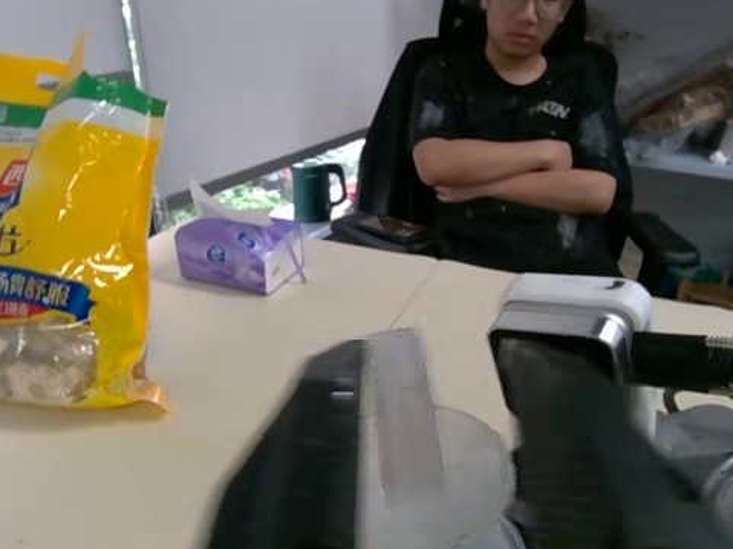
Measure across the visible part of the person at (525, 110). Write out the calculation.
Real span ≈ 40.4 cm
Edges: (412, 110), (615, 110)
Span in pixels = 615 - 412 = 203 px
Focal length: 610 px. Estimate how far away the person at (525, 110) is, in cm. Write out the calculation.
Depth = focal length × real span / span in pixels = 610 × 40.4 / 203 = 121.4 cm
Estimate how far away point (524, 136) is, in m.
1.175
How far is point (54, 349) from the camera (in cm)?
45.5
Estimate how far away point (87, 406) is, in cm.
47.8
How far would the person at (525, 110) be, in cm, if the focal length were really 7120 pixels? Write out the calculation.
Depth = focal length × real span / span in pixels = 7120 × 40.4 / 203 = 1417.0 cm
